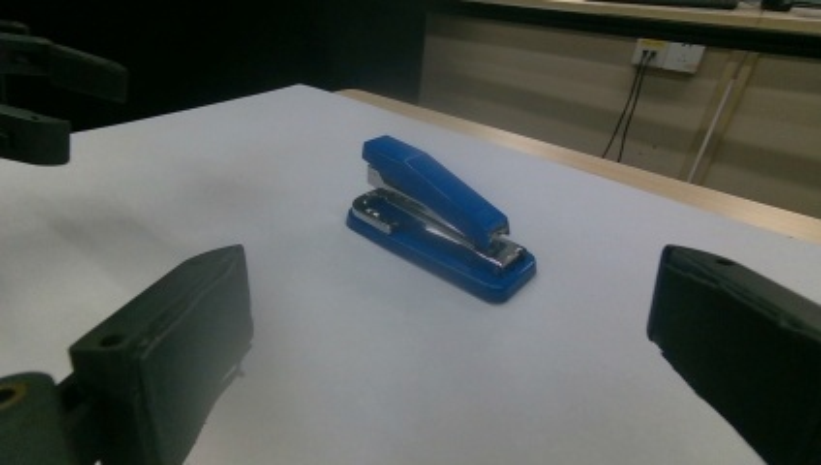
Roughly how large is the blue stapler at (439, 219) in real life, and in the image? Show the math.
Real span ~ 13.0 cm
Edges: (369, 180), (535, 272)
Span in the image = sqrt((535 - 369)**2 + (272 - 180)**2) = 190 px
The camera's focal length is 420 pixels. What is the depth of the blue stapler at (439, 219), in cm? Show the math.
Distance = focal length * real span / span in the image = 420 * 13.0 / 190 = 28.7 cm
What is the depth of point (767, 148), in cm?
117.6
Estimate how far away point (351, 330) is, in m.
0.222
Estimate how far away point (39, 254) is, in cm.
26.9
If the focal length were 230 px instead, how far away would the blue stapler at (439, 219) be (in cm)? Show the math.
Distance = focal length * real span / span in the image = 230 * 13.0 / 190 = 15.7 cm
